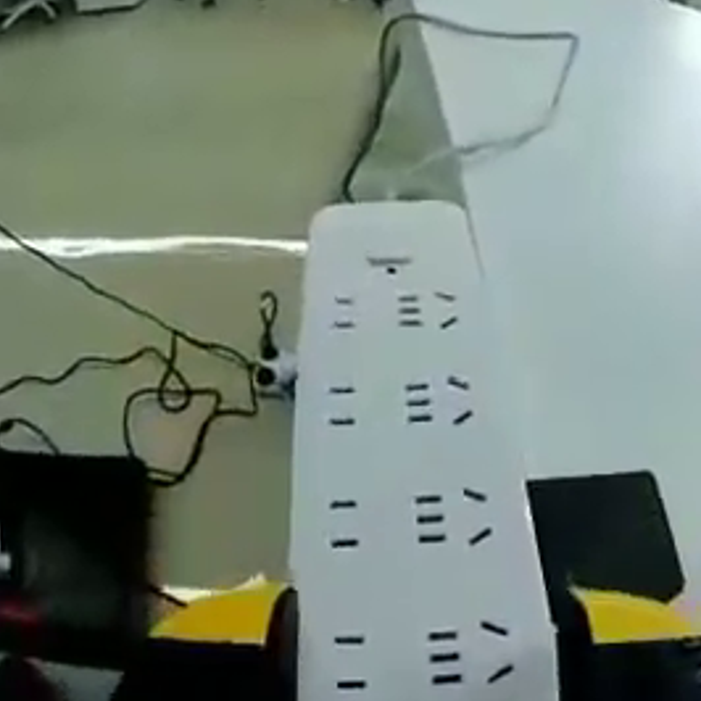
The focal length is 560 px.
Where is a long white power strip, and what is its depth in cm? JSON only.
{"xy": [417, 575], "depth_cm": 14.6}
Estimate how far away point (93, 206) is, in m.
1.34
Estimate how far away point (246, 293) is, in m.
1.22
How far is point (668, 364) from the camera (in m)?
0.23
